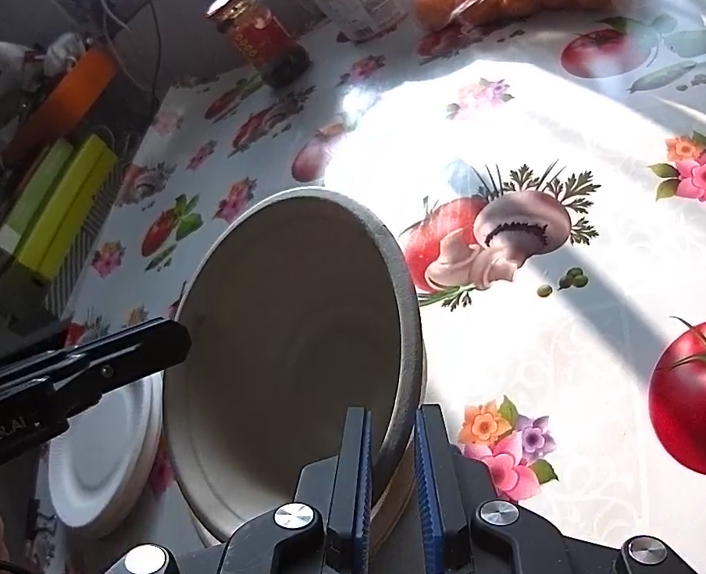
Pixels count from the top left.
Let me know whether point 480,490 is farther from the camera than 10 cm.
no
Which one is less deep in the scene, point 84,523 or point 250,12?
point 84,523
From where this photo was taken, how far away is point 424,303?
26.1 cm
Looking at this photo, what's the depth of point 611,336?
19.0 cm
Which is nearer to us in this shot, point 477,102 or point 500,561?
point 500,561
